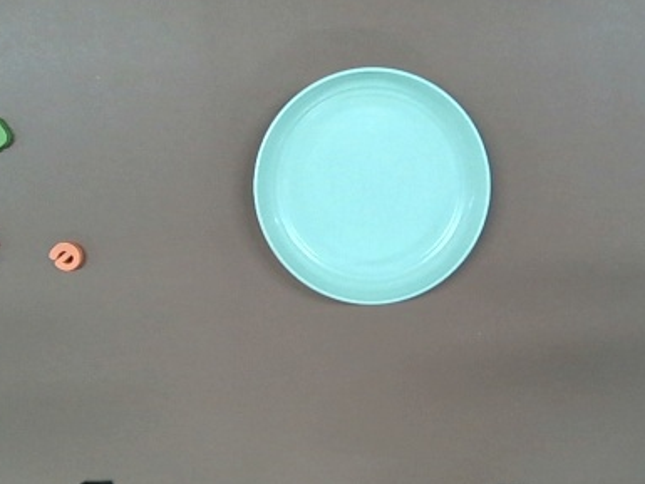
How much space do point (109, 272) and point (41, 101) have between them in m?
0.156

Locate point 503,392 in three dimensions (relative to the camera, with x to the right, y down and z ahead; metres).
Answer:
(0.170, 0.142, 0.595)

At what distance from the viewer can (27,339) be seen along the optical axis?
0.602 meters

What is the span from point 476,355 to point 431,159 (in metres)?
0.186

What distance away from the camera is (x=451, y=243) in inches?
21.98

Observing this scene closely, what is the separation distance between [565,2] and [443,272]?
247 mm

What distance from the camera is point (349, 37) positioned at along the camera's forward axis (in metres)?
0.546

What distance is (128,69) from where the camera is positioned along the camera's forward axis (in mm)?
556

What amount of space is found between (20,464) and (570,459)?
1.735 ft

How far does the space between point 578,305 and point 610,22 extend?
24.6 centimetres

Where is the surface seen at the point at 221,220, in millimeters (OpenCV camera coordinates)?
(-88, -19, 577)

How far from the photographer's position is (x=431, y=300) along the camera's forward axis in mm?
582

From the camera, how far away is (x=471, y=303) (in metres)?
0.581

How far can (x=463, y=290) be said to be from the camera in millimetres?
579

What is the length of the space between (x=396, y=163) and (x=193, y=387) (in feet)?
0.912

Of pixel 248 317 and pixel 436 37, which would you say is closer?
pixel 436 37

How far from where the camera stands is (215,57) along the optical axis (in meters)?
0.552

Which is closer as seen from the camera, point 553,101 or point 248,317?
point 553,101

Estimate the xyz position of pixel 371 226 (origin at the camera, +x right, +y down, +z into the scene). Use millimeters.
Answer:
(43, -13, 566)

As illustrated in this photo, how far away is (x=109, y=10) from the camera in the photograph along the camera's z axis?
0.548 meters
